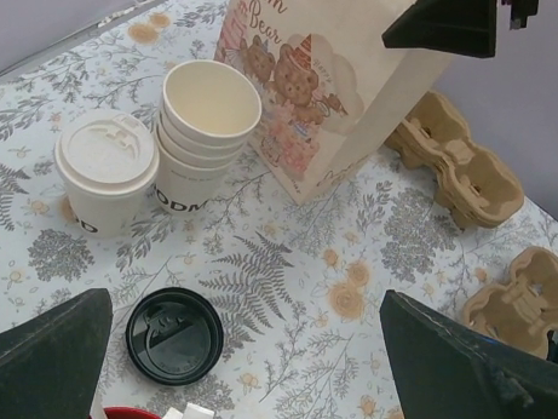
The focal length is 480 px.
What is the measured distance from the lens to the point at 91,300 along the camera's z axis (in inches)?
5.04

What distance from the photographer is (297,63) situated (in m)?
0.489

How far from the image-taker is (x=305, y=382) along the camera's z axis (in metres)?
0.482

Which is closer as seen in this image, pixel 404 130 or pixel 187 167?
pixel 187 167

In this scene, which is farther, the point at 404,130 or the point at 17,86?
the point at 404,130

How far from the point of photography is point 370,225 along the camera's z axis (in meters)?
0.622

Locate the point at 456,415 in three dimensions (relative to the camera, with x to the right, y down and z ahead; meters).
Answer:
(0.037, 0.042, 0.096)

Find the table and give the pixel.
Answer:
(274, 350)

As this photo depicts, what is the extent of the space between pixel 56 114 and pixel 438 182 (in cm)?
48.8

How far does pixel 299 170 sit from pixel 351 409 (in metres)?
0.271

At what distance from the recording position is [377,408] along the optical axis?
0.494 meters

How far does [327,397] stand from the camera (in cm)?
48.1

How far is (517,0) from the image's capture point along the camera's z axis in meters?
0.319

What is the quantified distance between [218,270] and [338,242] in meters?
0.160

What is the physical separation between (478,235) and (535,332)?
0.157 metres

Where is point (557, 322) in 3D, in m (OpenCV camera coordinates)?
(0.341, 0.139, 0.590)

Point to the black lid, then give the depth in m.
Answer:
[174,334], 0.443 m

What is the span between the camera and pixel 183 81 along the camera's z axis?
1.394ft

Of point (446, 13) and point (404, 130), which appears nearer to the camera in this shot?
point (446, 13)
